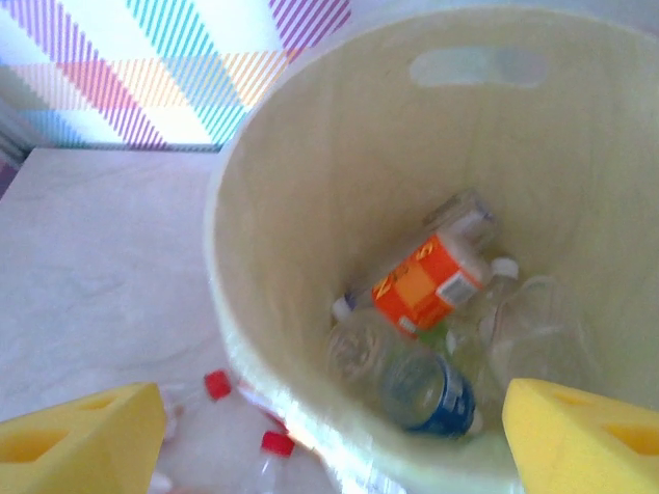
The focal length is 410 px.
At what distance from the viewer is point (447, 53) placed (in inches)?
10.87

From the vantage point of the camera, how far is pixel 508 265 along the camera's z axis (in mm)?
428

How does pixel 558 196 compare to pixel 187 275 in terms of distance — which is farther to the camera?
pixel 187 275

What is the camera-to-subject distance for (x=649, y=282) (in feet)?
0.78

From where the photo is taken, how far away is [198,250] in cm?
57.6

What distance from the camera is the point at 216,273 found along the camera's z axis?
198mm

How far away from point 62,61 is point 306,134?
19.59 inches

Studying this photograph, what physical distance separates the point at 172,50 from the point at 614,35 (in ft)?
1.56

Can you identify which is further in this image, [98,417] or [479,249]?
[479,249]

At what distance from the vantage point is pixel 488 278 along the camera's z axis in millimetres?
321

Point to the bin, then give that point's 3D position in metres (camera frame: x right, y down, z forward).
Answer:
(311, 174), at (-0.013, -0.052, 0.295)

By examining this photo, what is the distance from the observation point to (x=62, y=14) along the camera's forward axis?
1.620 feet

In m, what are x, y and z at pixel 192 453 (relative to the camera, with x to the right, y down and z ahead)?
(-0.152, 0.230, 0.450)

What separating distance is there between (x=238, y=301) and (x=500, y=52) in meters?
0.23

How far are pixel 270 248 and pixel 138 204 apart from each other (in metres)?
0.46

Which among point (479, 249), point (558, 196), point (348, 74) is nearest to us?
point (348, 74)

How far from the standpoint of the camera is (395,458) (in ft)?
0.49

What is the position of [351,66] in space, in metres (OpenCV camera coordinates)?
(0.015, -0.119, 0.269)
